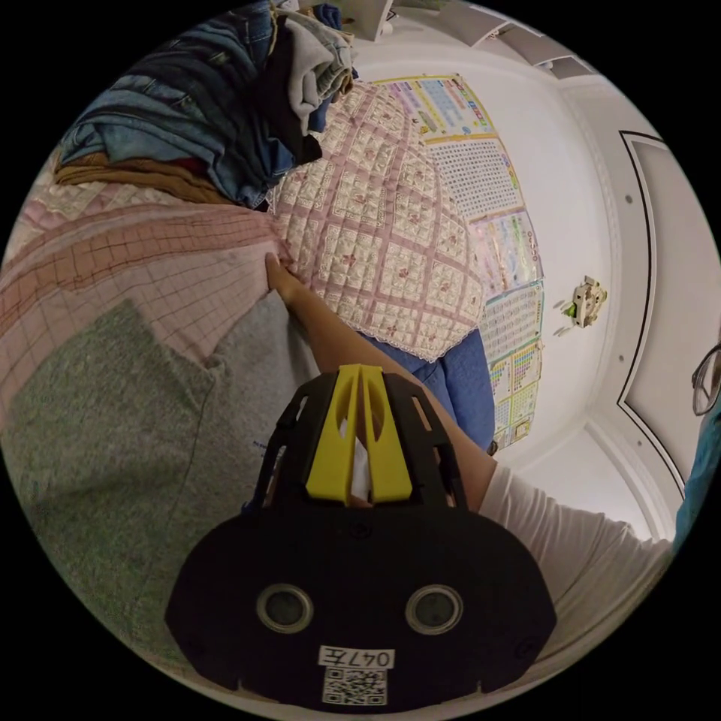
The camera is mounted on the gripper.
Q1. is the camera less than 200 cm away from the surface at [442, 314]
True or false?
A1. True

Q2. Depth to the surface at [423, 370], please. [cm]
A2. 131.6 cm

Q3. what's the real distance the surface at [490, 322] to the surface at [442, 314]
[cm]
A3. 122.4 cm

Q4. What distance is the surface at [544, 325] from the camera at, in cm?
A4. 189.3 cm

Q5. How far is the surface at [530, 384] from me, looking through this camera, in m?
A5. 2.315 m

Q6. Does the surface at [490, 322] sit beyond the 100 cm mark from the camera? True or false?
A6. True

